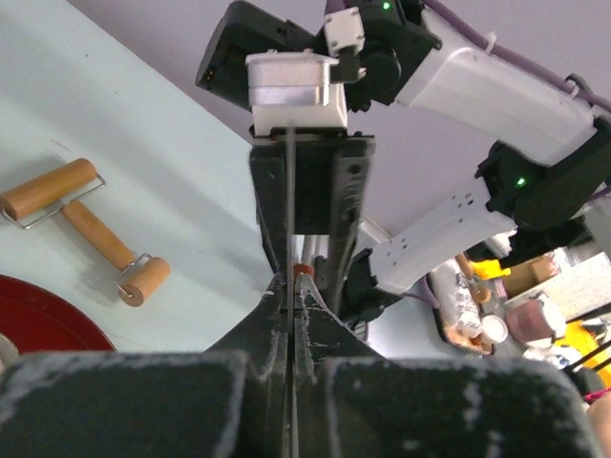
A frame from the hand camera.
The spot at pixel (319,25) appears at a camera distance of 65.2 centimeters.
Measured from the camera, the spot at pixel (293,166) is 26.0 centimeters away.
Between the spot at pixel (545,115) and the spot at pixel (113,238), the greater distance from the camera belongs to the spot at pixel (113,238).
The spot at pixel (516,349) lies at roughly 354.7 centimeters from the camera.
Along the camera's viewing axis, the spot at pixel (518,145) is 36.8 centimeters out.
